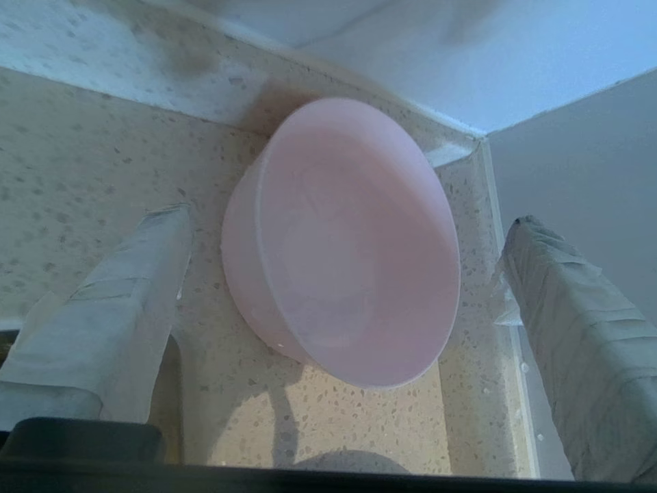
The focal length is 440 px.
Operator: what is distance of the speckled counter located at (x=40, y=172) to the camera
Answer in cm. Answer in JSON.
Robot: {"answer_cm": 15.2}
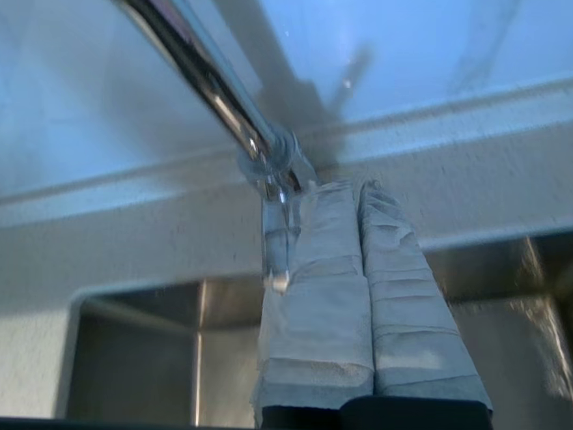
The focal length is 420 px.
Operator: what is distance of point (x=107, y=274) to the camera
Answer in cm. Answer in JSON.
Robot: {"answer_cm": 43.6}
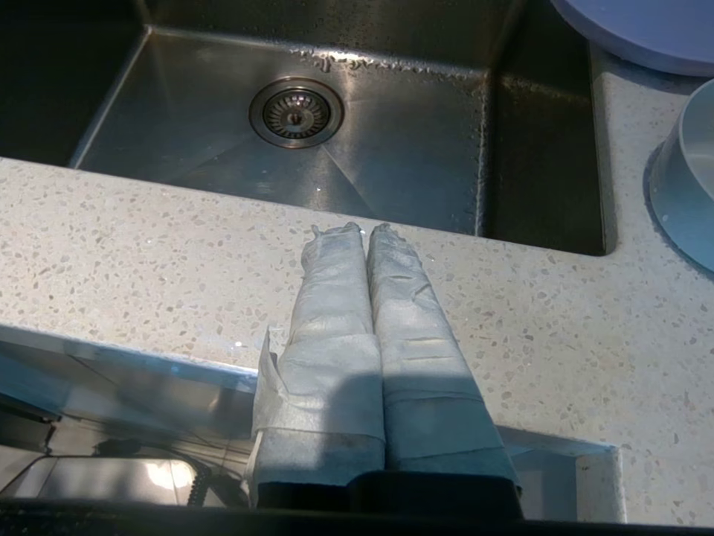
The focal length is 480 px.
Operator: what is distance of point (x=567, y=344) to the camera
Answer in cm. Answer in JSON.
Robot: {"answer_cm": 24.2}
